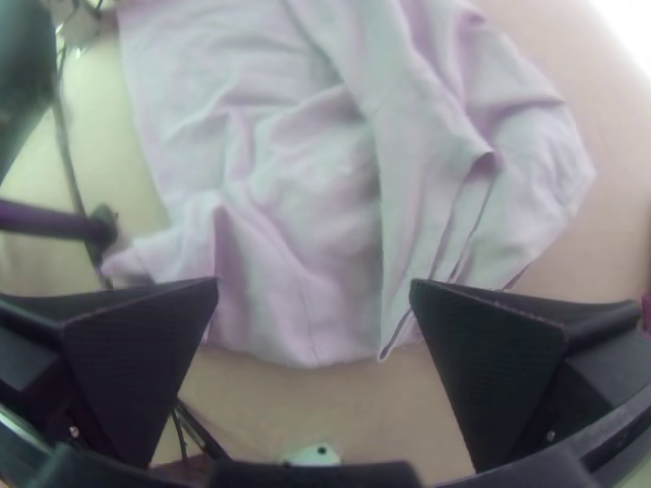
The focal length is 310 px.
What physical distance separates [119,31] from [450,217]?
458 millimetres

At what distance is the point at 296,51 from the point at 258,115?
0.076 m

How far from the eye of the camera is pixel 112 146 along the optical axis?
0.909 ft

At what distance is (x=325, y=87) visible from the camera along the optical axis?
0.830 feet

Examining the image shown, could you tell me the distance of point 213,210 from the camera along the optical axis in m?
0.204

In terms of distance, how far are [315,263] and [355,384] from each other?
4.37 inches

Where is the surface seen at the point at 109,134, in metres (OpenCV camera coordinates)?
(-0.250, -0.119, 0.279)

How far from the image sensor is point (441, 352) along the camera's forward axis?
89mm

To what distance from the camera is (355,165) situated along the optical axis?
222 mm

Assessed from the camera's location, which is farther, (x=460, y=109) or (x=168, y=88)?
(x=168, y=88)

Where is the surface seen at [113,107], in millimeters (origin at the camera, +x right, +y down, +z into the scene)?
(-254, -156, 280)

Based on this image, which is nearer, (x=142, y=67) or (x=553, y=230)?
(x=553, y=230)

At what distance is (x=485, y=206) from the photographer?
0.193m

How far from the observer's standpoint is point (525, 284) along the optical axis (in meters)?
0.229

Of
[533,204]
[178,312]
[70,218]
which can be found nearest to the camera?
[178,312]

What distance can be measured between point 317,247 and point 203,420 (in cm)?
21.1

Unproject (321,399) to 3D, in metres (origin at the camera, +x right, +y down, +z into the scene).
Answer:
(-0.003, 0.136, 0.245)

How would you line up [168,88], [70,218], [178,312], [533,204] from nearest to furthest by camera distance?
[178,312]
[533,204]
[70,218]
[168,88]

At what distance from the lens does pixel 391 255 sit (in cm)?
21.7

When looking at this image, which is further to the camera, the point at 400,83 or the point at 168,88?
the point at 168,88

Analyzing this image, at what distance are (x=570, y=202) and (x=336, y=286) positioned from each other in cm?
19.5

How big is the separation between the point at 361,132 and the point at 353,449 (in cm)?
27.6

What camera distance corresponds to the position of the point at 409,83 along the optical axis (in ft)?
0.655
